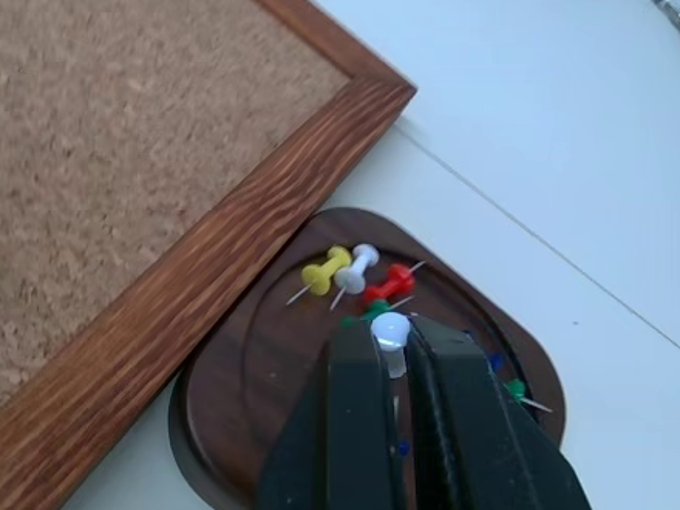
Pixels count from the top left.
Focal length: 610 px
What is the direct line distance between point (263, 240) and point (391, 155) (metres)? Close to 0.073 m.
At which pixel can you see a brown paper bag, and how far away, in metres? I can't spot any brown paper bag.
Give a pixel on the tray, and its distance along the optical axis in metres. (271, 380), 0.130 m
distance from camera to the white pushpin near (388, 328) (metres)? About 0.101 m from the camera.
